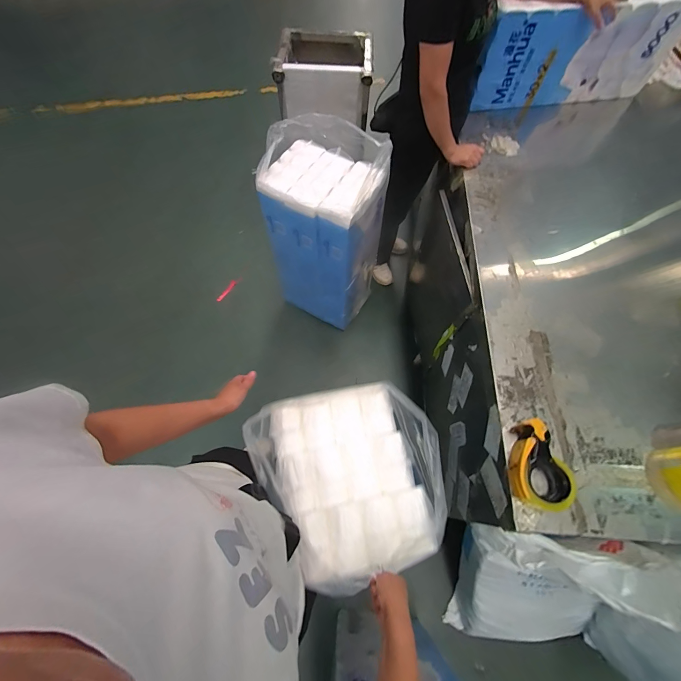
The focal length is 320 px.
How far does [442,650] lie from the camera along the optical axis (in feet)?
3.614

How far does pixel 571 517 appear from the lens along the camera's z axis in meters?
0.672

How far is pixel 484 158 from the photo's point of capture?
1.154m

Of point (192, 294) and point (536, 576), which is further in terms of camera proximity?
point (192, 294)

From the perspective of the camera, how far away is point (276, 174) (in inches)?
44.16

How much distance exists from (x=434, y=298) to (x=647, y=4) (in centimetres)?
119.1

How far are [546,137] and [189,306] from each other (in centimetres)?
192.4

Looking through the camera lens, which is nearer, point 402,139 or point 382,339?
point 402,139

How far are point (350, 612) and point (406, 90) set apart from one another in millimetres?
1818

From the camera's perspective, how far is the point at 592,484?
692 millimetres

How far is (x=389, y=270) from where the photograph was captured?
1.762 meters

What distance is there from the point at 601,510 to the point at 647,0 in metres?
1.586

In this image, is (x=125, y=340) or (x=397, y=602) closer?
(x=397, y=602)

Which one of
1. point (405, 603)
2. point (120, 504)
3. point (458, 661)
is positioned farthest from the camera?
point (458, 661)

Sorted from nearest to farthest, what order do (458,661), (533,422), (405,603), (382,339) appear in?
(405,603) → (533,422) → (458,661) → (382,339)

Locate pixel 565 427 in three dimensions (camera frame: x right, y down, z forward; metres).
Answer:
(0.524, 0.204, 0.747)

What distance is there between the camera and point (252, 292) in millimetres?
1775

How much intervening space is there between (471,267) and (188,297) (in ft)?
5.014

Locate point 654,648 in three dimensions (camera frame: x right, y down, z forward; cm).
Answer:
(82.5, 81.0, 84.3)

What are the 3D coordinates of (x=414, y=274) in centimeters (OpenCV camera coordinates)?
(39.0, -34.5, 168.2)

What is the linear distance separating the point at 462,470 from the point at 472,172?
0.991 metres

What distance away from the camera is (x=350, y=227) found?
3.574ft

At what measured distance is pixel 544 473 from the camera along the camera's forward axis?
2.360 ft
